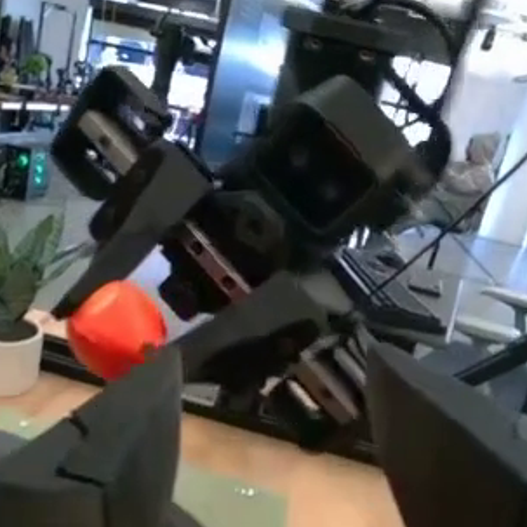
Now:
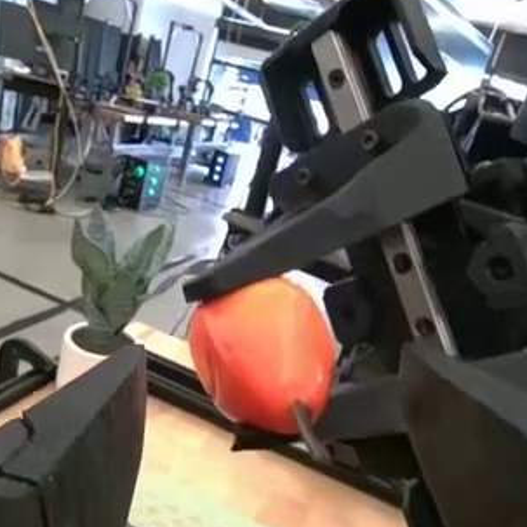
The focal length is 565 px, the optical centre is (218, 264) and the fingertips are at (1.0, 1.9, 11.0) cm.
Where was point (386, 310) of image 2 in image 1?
[203, 282]
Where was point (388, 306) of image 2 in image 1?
[202, 279]
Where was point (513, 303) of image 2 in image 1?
[271, 245]
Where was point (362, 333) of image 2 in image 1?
[195, 303]
